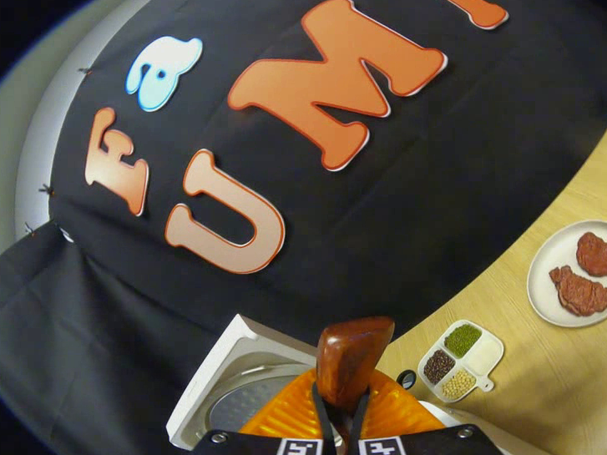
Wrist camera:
**Which of these is closer to the viewer: point (336, 61) or point (488, 240)?**
Pretty sure it's point (336, 61).

**Point (488, 321) — depth? Round it.**
Depth: 39 centimetres.

**I'm wondering how far point (453, 99) is from point (488, 321). Round it.**
That's roughly 49 centimetres.

**Tell me the distance between point (270, 92) and point (488, 240). Round it.**
Just about 60 centimetres.

**What's the depth to point (453, 99)? Round it.**
It's roughly 40 centimetres from the lens.

**How far does point (315, 260) lie from the point of view of this shot? Round it.**
I'd say 62 centimetres.

**How far is point (336, 61) away from point (315, 260)? Round it.**
~49 centimetres

**what depth is point (270, 92) at
Round it.**
Around 46 centimetres.

